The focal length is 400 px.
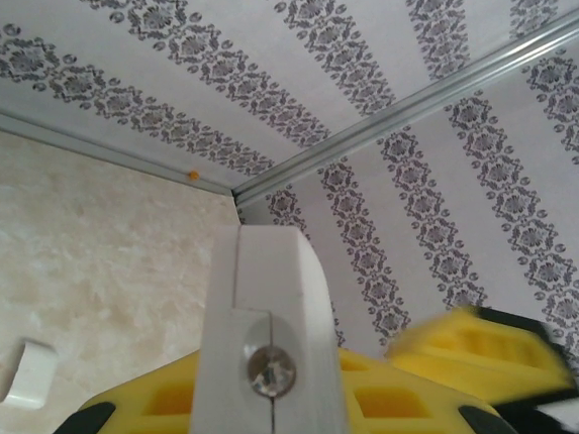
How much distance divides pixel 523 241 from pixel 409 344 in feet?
2.016

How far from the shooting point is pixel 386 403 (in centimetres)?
6.7

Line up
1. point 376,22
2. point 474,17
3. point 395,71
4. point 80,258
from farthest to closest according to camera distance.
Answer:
point 395,71 > point 474,17 > point 376,22 > point 80,258

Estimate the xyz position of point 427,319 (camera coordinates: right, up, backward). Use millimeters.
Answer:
(244, -181, -702)

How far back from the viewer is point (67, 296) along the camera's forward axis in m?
0.424

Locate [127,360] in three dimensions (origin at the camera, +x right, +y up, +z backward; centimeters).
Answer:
(-18.8, -16.7, -45.6)

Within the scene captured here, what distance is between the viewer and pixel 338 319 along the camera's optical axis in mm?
776

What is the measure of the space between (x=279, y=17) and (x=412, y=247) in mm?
458

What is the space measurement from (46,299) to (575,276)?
0.724 m

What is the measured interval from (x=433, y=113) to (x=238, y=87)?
15.00 inches

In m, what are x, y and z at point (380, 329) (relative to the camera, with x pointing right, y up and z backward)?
(0.168, -0.209, -0.737)

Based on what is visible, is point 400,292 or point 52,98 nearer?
point 52,98

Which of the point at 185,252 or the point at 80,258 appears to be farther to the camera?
the point at 185,252

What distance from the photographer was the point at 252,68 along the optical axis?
0.540 meters

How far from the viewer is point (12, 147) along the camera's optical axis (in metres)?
0.436

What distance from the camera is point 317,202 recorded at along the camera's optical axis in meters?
0.828

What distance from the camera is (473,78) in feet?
2.304

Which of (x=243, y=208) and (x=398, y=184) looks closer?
(x=398, y=184)

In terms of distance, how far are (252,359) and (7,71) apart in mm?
503

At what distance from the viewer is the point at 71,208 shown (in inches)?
18.58

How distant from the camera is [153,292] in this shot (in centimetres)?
53.3

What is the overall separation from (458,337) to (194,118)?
541 millimetres

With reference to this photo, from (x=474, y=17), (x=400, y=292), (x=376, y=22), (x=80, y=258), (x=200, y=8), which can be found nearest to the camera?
(x=200, y=8)
